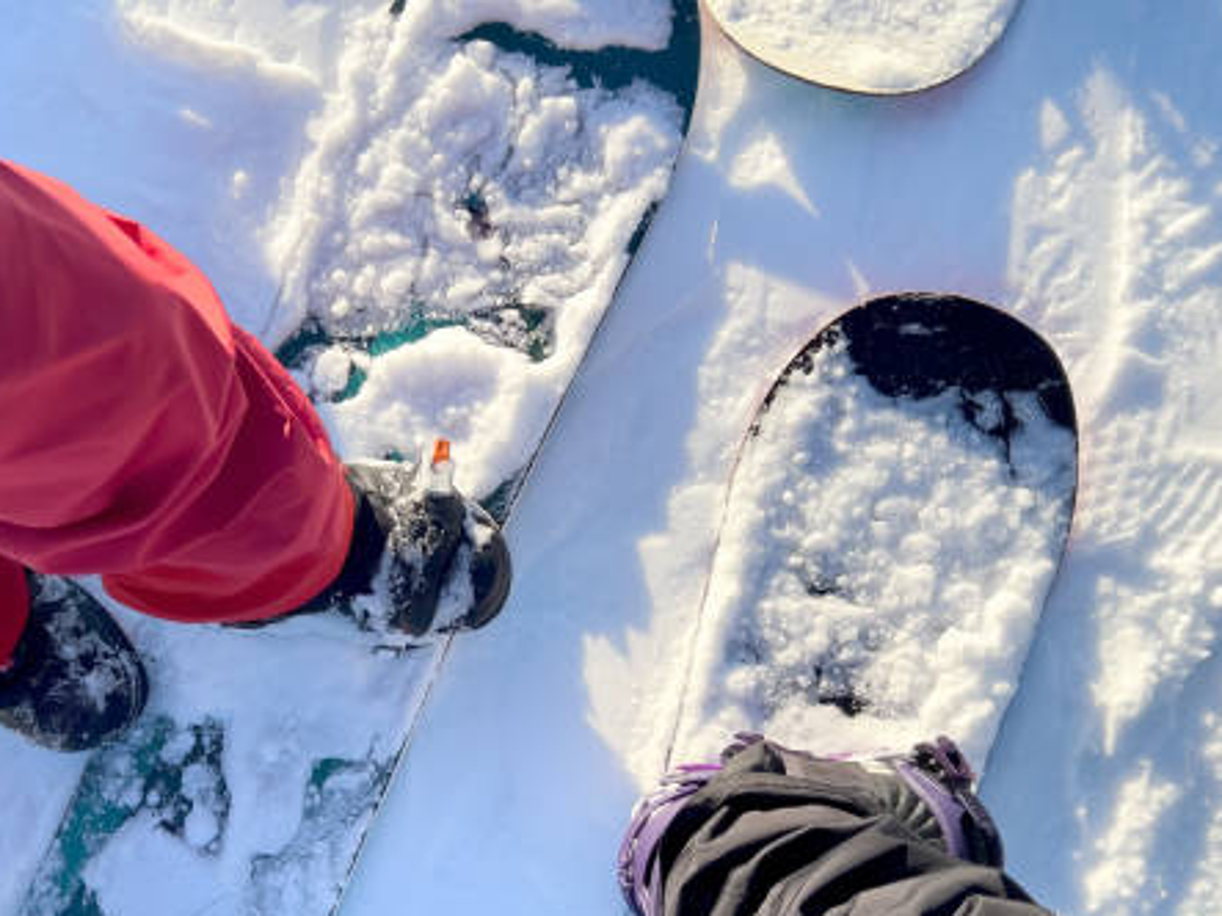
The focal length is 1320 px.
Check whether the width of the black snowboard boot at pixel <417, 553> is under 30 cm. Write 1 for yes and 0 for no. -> 1
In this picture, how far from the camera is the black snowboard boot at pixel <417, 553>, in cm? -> I'd estimate 92.9 cm.
